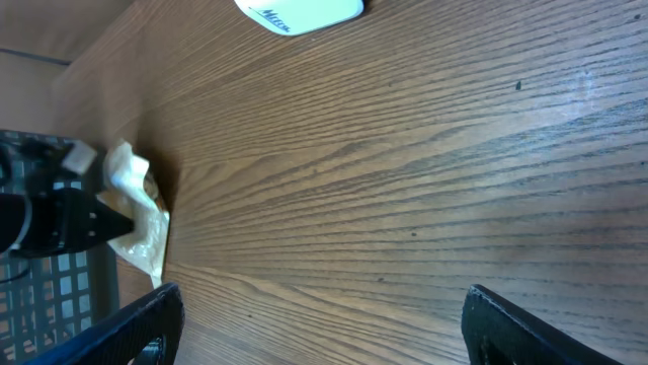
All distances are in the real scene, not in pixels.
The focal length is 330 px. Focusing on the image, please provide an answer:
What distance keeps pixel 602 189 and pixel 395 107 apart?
123mm

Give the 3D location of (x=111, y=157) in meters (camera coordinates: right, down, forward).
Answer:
(-0.280, -0.031, 0.437)

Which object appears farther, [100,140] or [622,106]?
[100,140]

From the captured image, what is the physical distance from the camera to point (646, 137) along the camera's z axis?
0.491 ft

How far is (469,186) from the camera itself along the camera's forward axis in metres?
0.20

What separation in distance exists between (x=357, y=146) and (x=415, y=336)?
0.14 metres

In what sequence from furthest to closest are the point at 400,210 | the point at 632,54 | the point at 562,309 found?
1. the point at 400,210
2. the point at 562,309
3. the point at 632,54

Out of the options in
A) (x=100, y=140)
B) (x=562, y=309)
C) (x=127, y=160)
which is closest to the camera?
(x=562, y=309)

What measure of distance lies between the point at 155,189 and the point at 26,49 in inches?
20.38

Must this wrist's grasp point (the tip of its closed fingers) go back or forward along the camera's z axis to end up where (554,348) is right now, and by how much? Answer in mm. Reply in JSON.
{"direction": "back", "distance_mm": 35}

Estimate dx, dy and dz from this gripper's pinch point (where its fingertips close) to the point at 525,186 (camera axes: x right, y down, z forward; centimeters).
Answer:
(11.3, -3.2, 8.5)

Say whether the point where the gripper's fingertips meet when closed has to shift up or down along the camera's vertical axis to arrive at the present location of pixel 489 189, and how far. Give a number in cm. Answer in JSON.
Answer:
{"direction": "up", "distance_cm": 3.0}

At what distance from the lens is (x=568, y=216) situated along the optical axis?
0.17 m

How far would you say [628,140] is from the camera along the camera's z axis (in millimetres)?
154

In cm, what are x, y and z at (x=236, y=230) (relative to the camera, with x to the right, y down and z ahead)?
(-8.9, 5.2, 34.4)

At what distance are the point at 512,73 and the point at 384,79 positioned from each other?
8.1cm

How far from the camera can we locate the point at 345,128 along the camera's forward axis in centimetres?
25.3

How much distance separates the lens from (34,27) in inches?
22.49

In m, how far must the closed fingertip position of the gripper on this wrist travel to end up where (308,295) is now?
0.20

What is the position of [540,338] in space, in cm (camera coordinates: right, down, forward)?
(4.3, 3.1, 6.3)

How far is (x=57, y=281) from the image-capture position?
0.49m

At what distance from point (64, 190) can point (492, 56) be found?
430mm

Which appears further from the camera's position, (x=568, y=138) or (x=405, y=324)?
(x=405, y=324)

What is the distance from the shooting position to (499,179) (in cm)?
18.8

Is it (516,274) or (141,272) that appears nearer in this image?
(516,274)

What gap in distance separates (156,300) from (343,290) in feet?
0.65

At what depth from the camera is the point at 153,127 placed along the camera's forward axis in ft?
1.49
